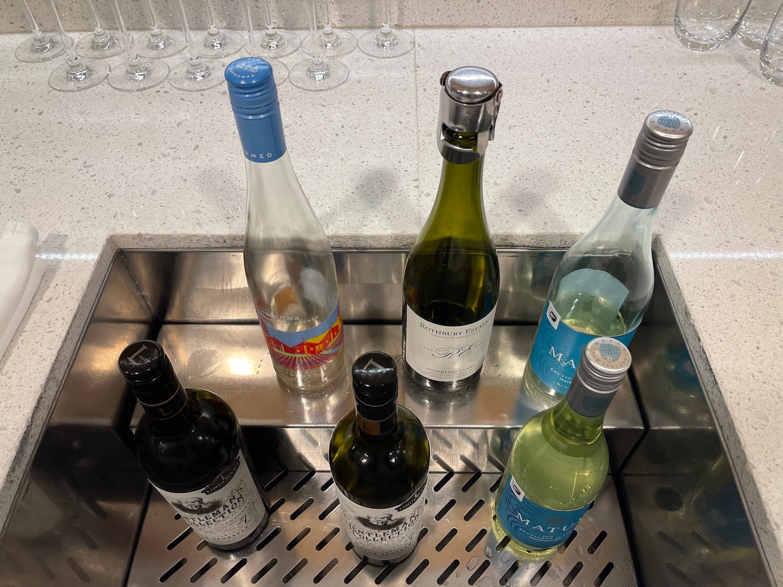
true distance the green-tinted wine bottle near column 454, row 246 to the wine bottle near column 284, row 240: 15 cm
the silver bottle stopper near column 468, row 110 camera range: 46 cm
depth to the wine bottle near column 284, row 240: 65 cm
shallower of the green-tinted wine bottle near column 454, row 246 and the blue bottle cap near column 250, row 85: the blue bottle cap
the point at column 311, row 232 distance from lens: 65 cm
